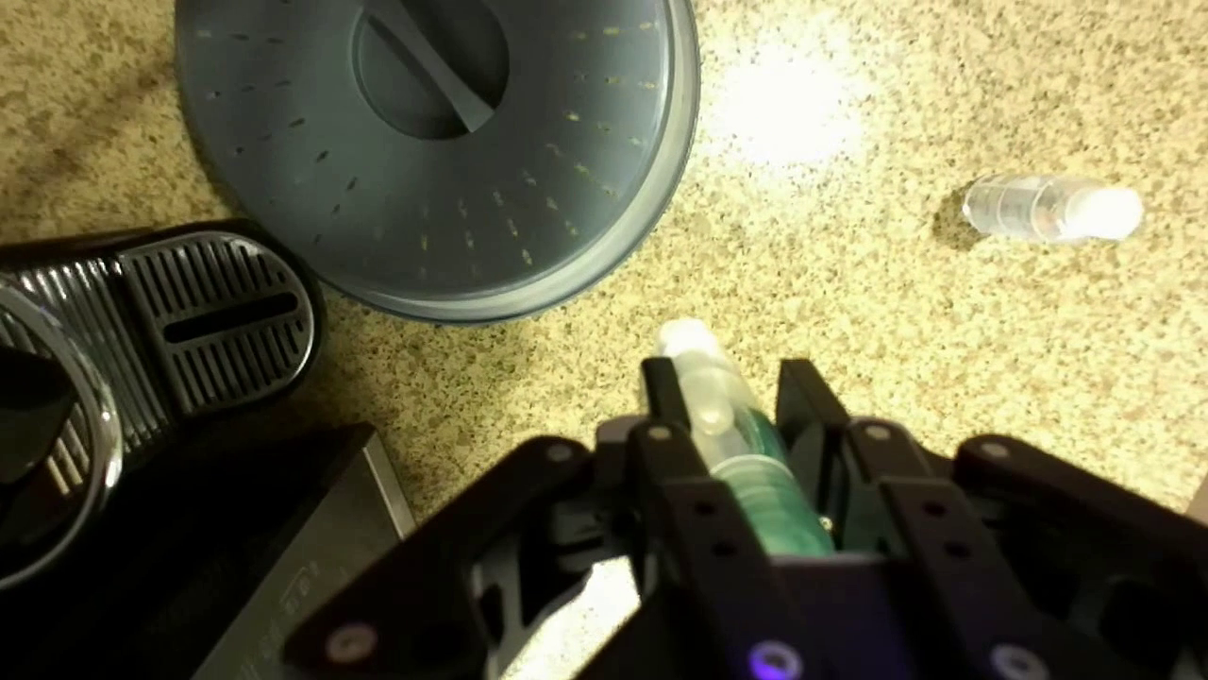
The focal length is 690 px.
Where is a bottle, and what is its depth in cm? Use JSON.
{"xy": [1054, 209], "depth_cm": 34.1}
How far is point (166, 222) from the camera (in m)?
0.380
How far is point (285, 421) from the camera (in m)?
0.410
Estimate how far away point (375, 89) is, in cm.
30.0
